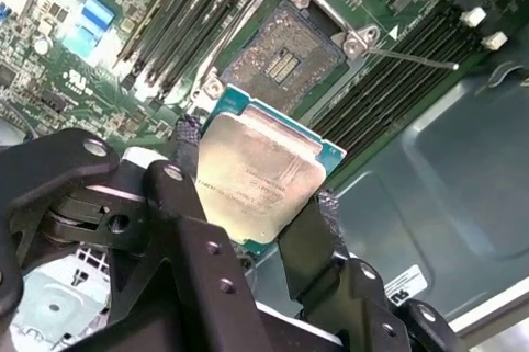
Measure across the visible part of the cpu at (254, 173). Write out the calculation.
Real size ≈ 4.2 cm
Edges: (200, 139), (304, 205)
Size in pixels = √((304 − 200)² + (205 − 139)²) = 123 px
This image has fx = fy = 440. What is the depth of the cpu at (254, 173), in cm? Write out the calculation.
Distance = focal length × real size ÷ size in pixels = 440 × 4.2 ÷ 123 = 15.0 cm
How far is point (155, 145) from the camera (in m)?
0.30
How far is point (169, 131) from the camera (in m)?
0.29
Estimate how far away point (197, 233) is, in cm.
8.8
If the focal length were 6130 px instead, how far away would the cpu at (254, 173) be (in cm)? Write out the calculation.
Distance = focal length × real size ÷ size in pixels = 6130 × 4.2 ÷ 123 = 209.3 cm
